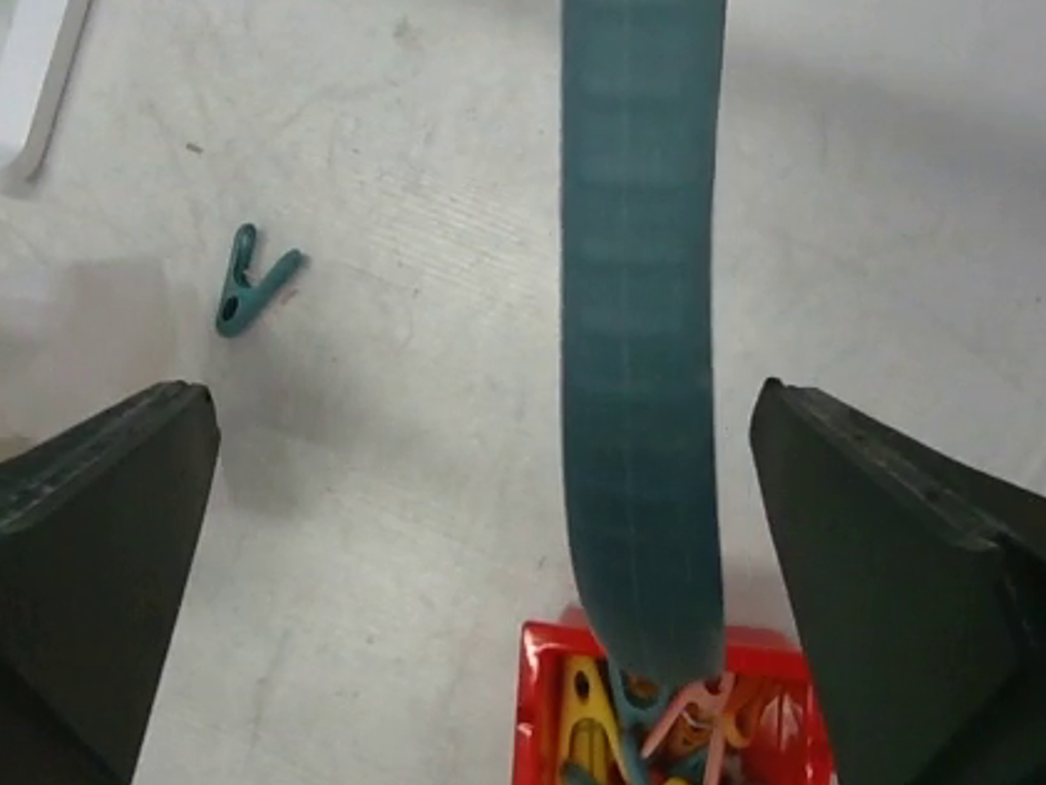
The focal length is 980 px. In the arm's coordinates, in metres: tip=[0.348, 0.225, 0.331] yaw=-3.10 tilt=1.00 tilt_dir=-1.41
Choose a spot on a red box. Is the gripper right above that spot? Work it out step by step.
Red box: at (791, 753)
Going straight down, the gripper lands at: (601, 385)
Error right in the picture ≈ 0.078 m
Error up in the picture ≈ -0.145 m
Picture right, in the arm's axes = (cos(yaw), sin(yaw)) = (cos(-3.10), sin(-3.10)) = (-0.999, -0.042)
Picture up, in the arm's axes = (-sin(yaw), cos(yaw)) = (0.042, -0.999)
Move = error right × picture right + error up × picture up = 0.078 × (-0.999, -0.042) + (-0.145) × (0.042, -0.999) = (-0.084, 0.142) m
Goal = tip + move = (0.348, 0.225) + (-0.084, 0.142) = (0.264, 0.367) m
Distance to move = √((-0.084)² + 0.142²) = 0.165 m
Lined up (within 0.02 m)? 0.165 ≥ 0.02, so no
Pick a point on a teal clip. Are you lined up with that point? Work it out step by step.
Teal clip: at (244, 299)
Going straight down, the gripper lands at: (601, 385)
Error right in the picture ≈ -0.181 m
Error up in the picture ≈ 0.043 m
Picture right, in the arm's axes = (cos(yaw), sin(yaw)) = (cos(-3.10), sin(-3.10)) = (-0.999, -0.042)
Picture up, in the arm's axes = (-sin(yaw), cos(yaw)) = (0.042, -0.999)
Move = error right × picture right + error up × picture up = -0.181 × (-0.999, -0.042) + 0.043 × (0.042, -0.999) = (0.183, -0.035) m
Goal = tip + move = (0.348, 0.225) + (0.183, -0.035) = (0.531, 0.190) m
Distance to move = √(0.183² + (-0.035)²) = 0.186 m
Lined up (within 0.02 m)? 0.186 ≥ 0.02, so no
